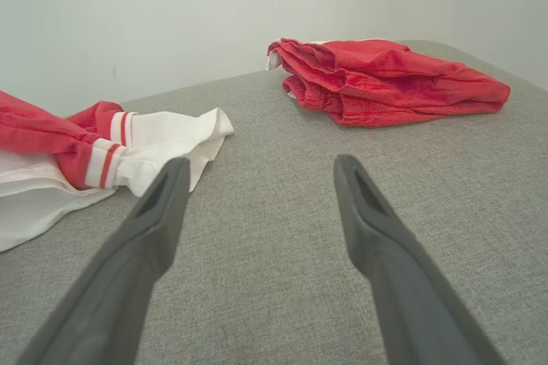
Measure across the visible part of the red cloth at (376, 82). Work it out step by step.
Physical size: about 18.8 cm
Opposite edges: (284, 81), (505, 85)
Size in the image = sqrt((505 - 284)^2 + (85 - 81)^2) = 221 px
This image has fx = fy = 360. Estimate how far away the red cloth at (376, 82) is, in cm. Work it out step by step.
Distance = focal length * physical size / size in the image = 360 * 18.8 / 221 = 30.6 cm
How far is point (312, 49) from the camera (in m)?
0.315
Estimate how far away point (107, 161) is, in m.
0.243
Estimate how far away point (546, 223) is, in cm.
20.4
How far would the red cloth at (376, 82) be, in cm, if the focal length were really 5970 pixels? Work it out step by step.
Distance = focal length * physical size / size in the image = 5970 * 18.8 / 221 = 507.9 cm
